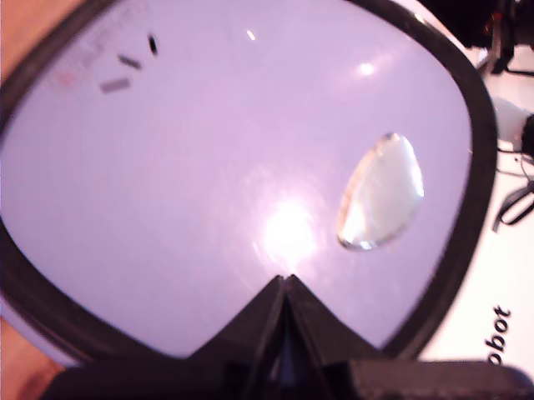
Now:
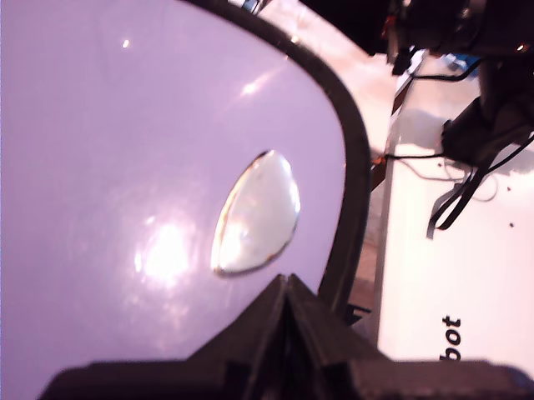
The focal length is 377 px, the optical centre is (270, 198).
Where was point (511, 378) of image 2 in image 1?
on the gripper
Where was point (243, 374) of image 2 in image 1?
on the gripper
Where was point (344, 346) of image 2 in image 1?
on the gripper
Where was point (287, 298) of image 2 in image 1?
on the gripper
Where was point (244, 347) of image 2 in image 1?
on the gripper
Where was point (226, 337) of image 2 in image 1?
on the gripper
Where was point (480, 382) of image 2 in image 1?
on the gripper
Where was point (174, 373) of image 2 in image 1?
on the gripper
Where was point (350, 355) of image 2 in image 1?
on the gripper
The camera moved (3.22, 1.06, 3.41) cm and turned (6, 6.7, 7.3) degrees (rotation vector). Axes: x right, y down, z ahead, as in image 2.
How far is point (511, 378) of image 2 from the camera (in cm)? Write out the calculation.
Same point in image 1: it moves with the camera, so can't triangulate
Depth ≈ 5.3 cm
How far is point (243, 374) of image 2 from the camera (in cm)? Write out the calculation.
Same point in image 1: it moves with the camera, so can't triangulate
Depth ≈ 6.8 cm
